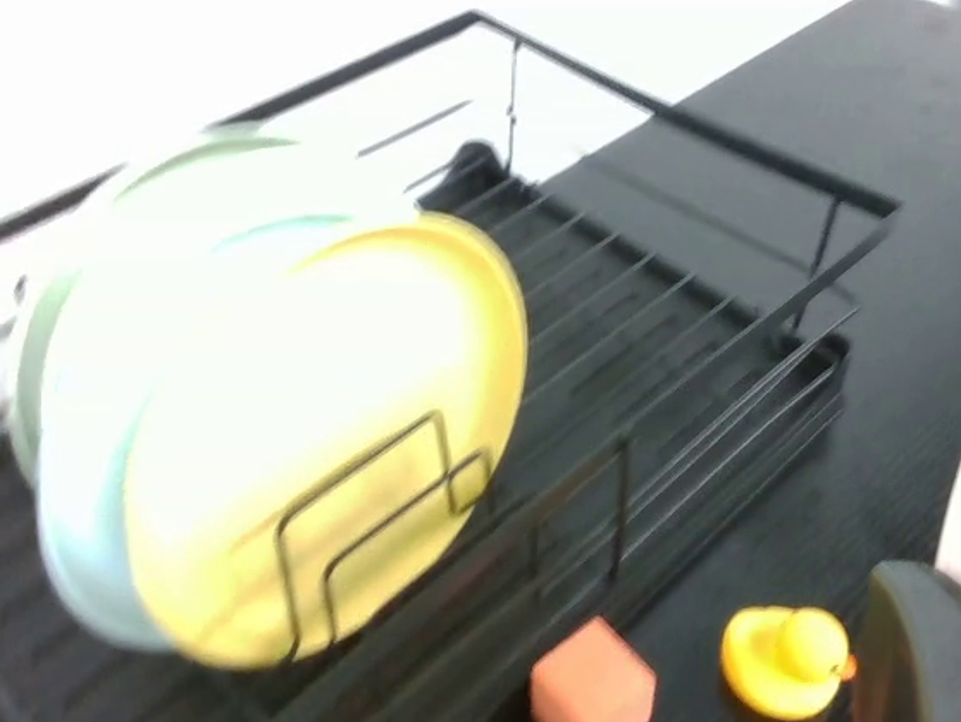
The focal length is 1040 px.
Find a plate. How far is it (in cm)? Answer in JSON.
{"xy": [396, 326], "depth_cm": 44.3}
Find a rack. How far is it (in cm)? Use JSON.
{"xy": [617, 374], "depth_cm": 65.7}
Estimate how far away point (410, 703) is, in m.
0.081
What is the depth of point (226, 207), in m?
0.406
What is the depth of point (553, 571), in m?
0.541
